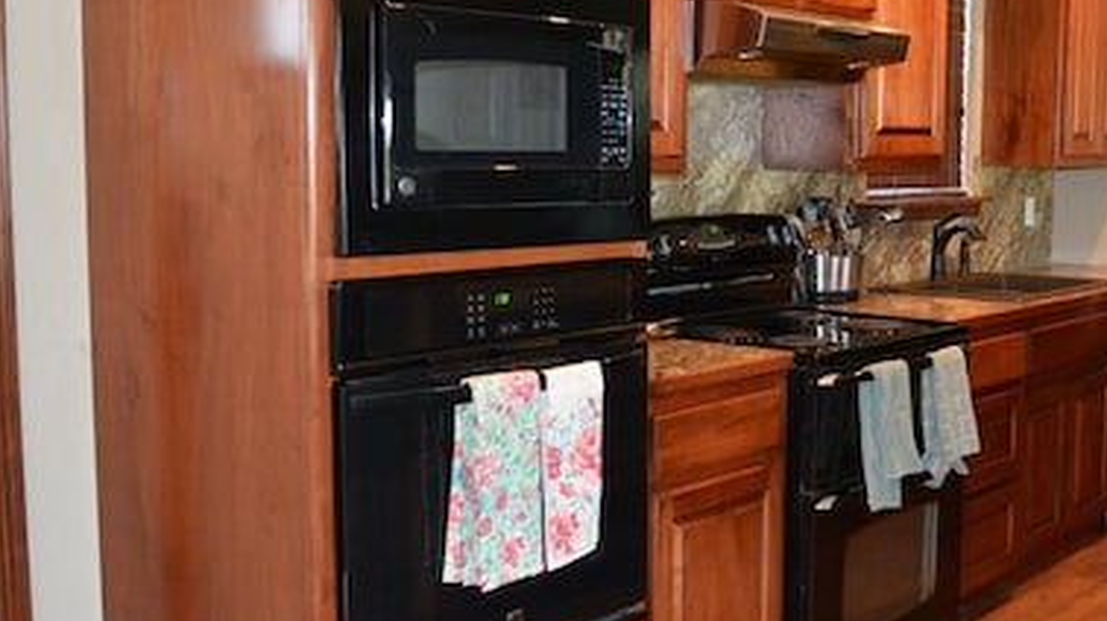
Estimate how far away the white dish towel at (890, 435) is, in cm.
342.0
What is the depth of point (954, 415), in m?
3.645
